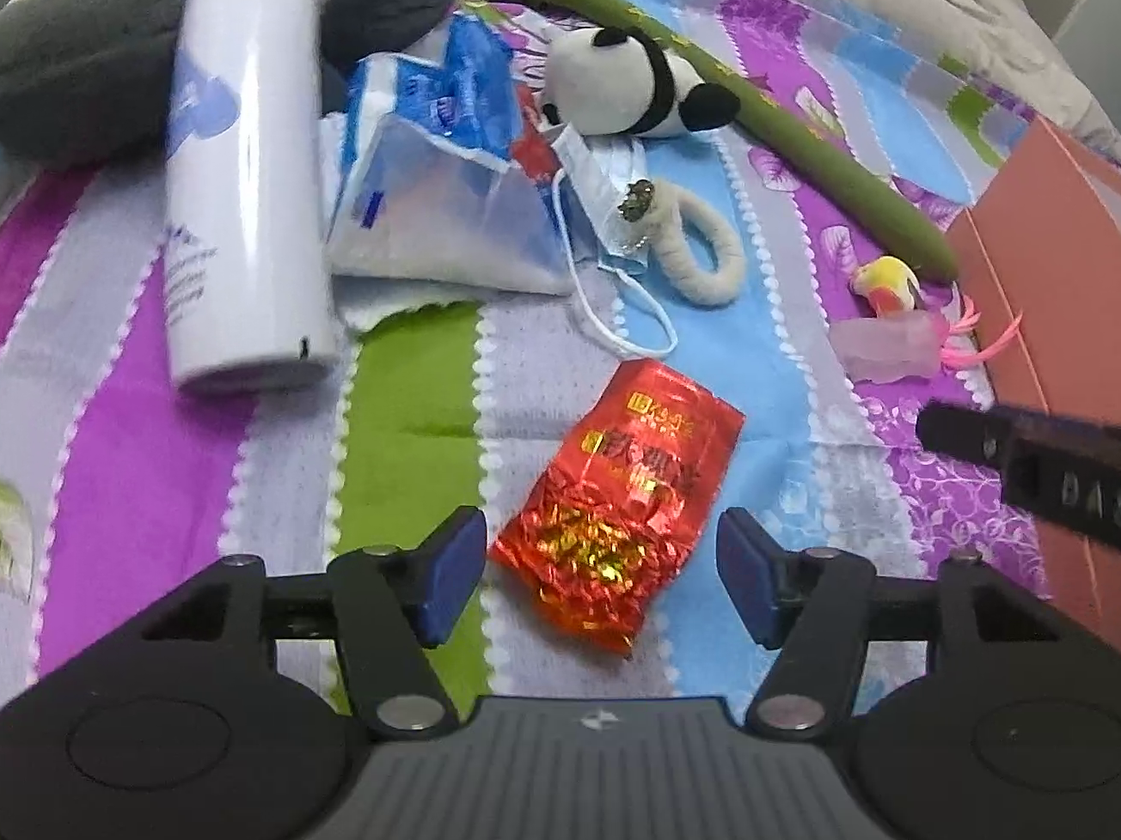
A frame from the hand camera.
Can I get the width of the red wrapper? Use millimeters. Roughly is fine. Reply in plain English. It measures about 51 millimetres.
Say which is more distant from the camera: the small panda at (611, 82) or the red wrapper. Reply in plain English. The small panda is more distant.
